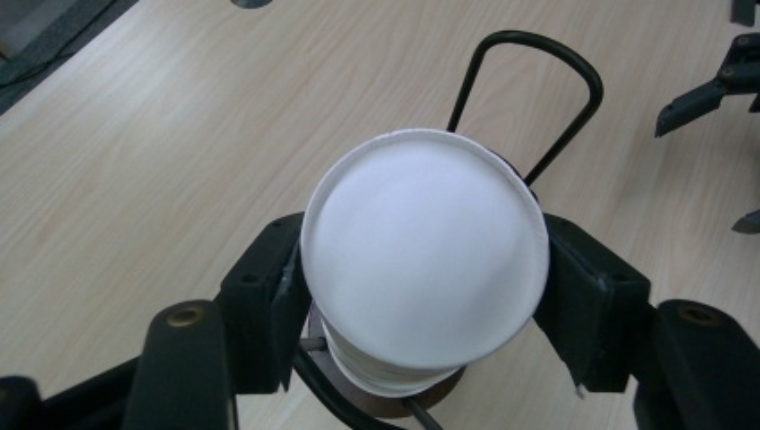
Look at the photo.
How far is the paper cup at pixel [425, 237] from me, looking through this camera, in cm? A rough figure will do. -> 8 cm, roughly.
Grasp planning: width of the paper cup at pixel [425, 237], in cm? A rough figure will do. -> That'd be about 5 cm.
